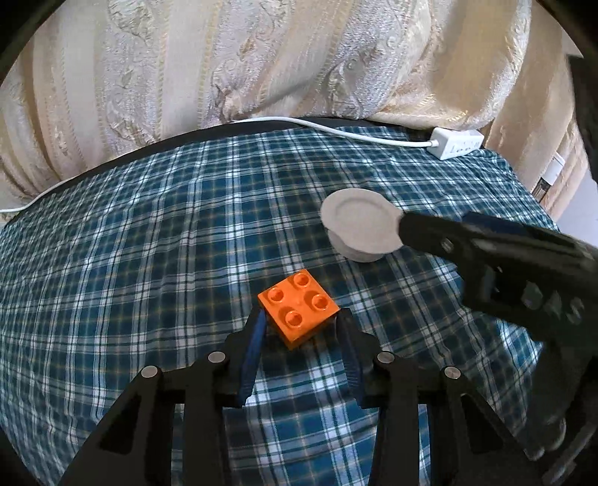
The camera depth at the spot at 157,151 is 25.8 centimetres.
From where the picture was taken, the spot at 190,242 is about 16.5 centimetres away.
The straight-line distance between the spot at 172,196 and the spot at 157,151 is 13.3 centimetres.
